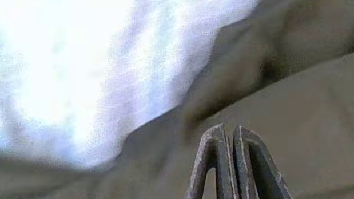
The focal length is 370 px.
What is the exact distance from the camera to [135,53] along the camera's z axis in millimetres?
211

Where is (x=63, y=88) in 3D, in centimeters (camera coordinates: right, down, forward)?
(-6.3, -0.6, 21.1)

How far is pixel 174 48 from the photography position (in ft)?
0.689

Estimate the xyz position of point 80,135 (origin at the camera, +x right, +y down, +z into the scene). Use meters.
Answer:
(-0.054, 0.021, 0.209)

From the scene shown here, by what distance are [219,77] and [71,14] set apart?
0.095 metres

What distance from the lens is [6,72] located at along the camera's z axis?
0.211 meters

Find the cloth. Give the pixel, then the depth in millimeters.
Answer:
(344, 123), 180 millimeters

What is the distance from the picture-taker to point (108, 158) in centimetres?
20.5

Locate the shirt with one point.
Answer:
[344,8]

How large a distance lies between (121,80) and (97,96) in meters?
0.016

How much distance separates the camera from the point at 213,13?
0.692 ft

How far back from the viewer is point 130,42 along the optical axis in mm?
211

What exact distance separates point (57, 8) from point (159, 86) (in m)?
0.072

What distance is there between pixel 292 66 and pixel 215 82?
44mm

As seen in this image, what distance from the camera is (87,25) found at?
0.215m

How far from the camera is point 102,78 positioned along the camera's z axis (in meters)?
0.211
